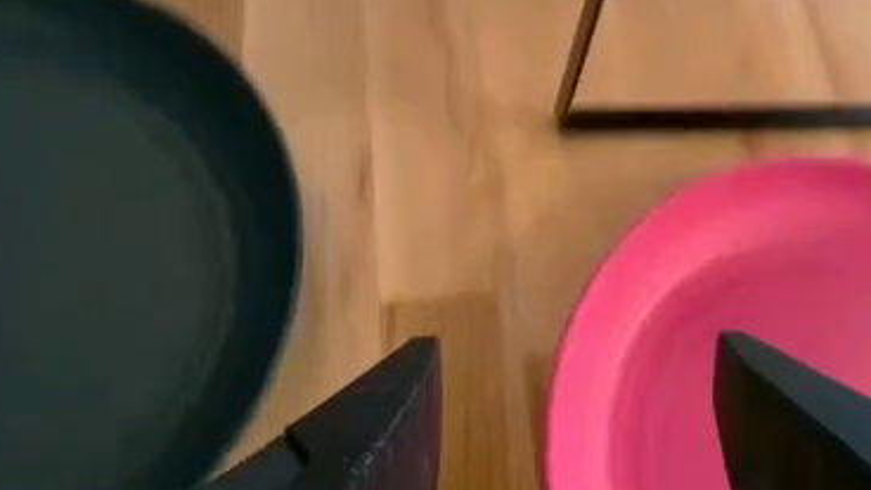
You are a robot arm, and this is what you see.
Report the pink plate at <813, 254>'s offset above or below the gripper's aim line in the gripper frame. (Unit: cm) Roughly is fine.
The up/down offset of the pink plate at <813, 254> from the tool axis, in the end effector's frame, is 4 cm down.
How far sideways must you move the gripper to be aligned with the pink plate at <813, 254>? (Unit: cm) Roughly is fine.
Roughly 9 cm right for the pink plate at <813, 254>.
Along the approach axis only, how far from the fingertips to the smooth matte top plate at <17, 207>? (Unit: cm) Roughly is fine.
13 cm forward.
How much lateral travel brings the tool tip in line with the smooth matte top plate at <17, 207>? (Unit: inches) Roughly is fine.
From here, 6 in left.
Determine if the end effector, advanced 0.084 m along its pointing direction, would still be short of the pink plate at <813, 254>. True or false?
true
